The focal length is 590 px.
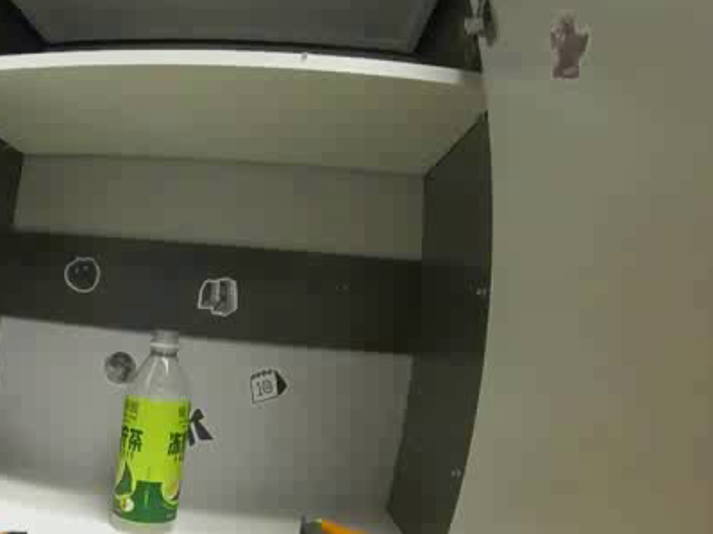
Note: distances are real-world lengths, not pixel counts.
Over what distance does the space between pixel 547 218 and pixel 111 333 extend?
18.60 inches

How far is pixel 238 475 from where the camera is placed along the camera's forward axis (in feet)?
1.892

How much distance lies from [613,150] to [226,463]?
0.514 metres

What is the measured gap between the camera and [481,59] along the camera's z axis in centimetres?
42.2

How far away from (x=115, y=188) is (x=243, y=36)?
265mm

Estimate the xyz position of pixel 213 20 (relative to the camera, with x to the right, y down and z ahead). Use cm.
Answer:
(-14.4, -32.6, 59.3)

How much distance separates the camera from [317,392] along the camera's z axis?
23.79 inches

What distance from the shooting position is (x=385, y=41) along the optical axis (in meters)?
0.649

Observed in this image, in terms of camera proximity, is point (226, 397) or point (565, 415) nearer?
point (565, 415)

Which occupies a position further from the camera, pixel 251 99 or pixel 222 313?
pixel 222 313

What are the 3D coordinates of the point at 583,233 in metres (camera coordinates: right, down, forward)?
(0.121, -0.020, 0.284)

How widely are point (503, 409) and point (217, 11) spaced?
53.5 cm

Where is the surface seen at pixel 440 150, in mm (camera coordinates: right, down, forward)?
(92, -132, 578)

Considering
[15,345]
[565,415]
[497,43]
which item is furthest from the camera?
[15,345]

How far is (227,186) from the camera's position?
62.9cm

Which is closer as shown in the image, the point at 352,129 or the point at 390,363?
the point at 352,129

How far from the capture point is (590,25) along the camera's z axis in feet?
0.861

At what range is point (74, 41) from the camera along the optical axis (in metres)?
0.613

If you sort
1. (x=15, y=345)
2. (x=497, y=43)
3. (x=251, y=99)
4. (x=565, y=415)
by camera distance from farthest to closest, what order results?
(x=15, y=345) > (x=251, y=99) > (x=497, y=43) > (x=565, y=415)

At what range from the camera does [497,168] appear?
39.8 centimetres

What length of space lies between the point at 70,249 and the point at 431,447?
1.501ft

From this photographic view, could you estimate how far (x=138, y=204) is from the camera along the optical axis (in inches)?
24.01

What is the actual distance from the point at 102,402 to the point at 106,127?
1.122 feet
